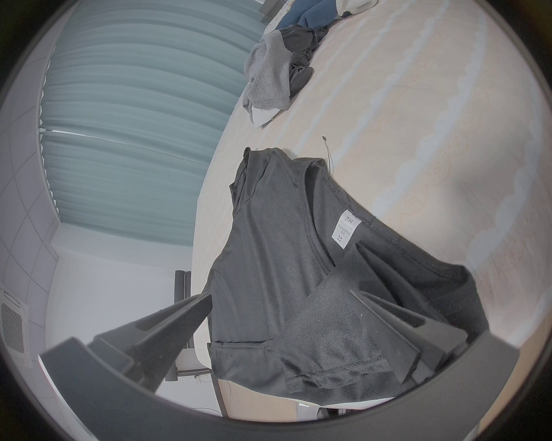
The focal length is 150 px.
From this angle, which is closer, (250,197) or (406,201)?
(406,201)

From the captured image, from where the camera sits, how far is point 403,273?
0.082m

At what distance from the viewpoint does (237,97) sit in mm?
1139

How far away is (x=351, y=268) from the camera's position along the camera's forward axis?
110 millimetres

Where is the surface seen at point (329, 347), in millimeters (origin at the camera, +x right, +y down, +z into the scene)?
(47, 111, 102)

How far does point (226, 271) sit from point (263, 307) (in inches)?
7.00

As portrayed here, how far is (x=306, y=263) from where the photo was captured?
0.159m

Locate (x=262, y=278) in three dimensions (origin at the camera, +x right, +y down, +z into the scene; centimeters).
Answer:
(-2.1, 9.0, 22.1)

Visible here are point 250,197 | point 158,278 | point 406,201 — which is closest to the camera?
point 406,201

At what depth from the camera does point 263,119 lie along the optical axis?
1.004ft

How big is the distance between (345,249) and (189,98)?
5.476 ft

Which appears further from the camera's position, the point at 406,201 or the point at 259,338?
the point at 259,338

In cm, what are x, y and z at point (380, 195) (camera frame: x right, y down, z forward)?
(8.9, -2.1, 11.0)

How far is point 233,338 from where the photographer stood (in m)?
0.268

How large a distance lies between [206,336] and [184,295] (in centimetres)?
193.9

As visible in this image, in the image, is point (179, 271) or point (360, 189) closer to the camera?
point (360, 189)

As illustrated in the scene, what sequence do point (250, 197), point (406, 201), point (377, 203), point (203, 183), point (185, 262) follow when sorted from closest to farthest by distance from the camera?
point (406, 201) → point (377, 203) → point (250, 197) → point (203, 183) → point (185, 262)

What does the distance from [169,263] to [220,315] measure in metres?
2.429

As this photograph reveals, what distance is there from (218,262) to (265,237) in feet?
0.791

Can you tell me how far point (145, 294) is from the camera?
5.381ft

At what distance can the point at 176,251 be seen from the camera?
229.9 cm

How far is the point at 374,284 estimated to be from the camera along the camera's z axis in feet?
0.301
